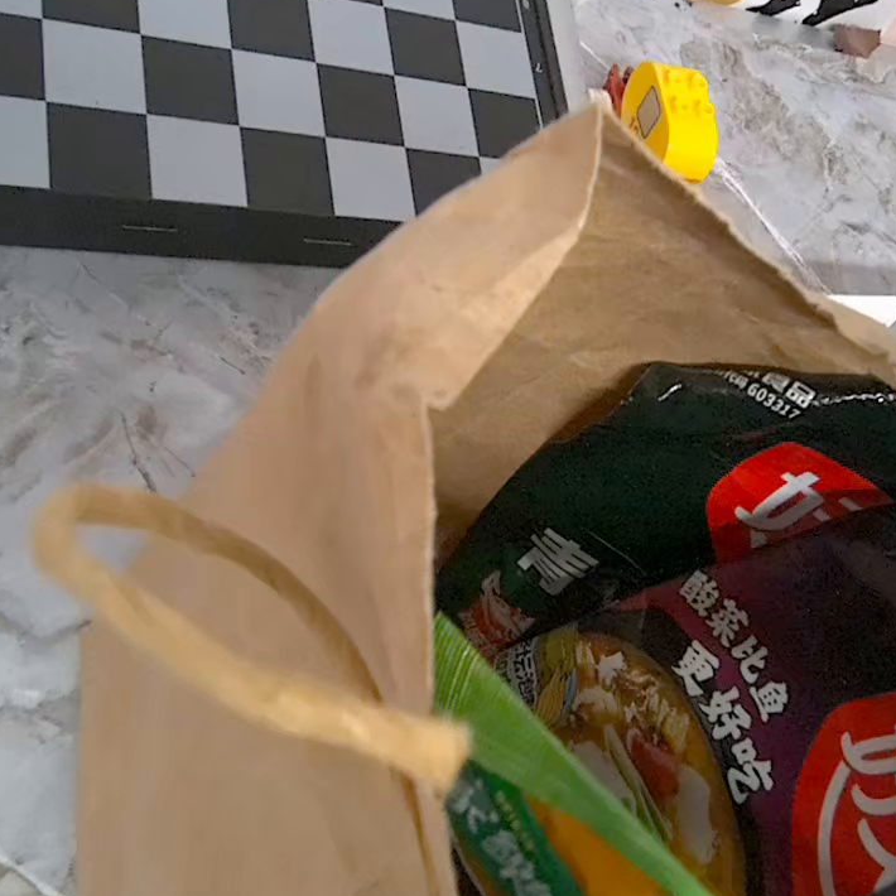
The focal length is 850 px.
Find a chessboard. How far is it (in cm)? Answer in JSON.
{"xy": [83, 47], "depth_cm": 36.4}
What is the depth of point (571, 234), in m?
0.114
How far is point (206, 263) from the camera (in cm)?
40.2
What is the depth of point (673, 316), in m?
0.170
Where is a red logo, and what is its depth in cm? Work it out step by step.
Location: (790, 489)
Edges: (708, 520), (847, 469)
Size in pixels = √((847 − 708)² + (520 − 469)²) = 148 px
Actual size ≈ 3.7 cm
Distance = focal length × actual size / size in pixels = 850 × 3.7 / 148 = 21.2 cm
